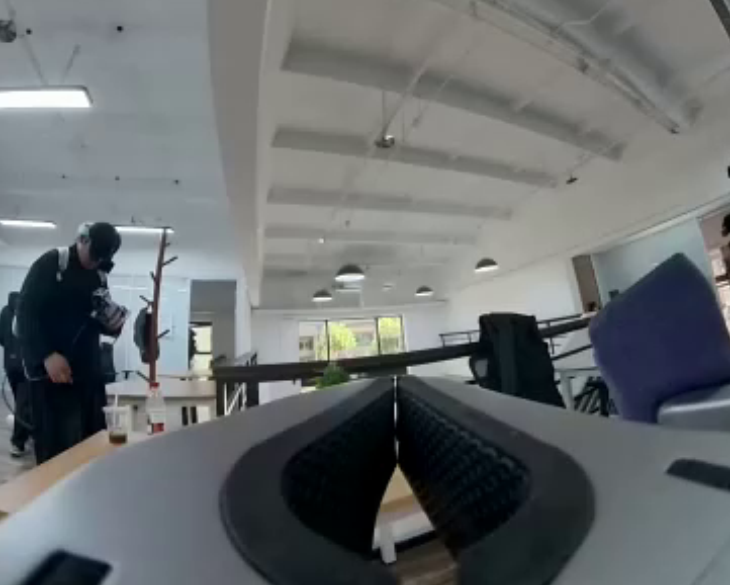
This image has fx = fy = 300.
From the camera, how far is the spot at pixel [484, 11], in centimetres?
163.1
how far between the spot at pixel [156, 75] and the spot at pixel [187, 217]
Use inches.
125.1
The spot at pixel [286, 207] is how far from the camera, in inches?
208.7
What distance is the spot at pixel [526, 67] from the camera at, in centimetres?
243.8
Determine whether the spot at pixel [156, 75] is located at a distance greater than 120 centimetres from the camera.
Yes.
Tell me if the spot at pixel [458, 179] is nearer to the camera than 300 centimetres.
No.
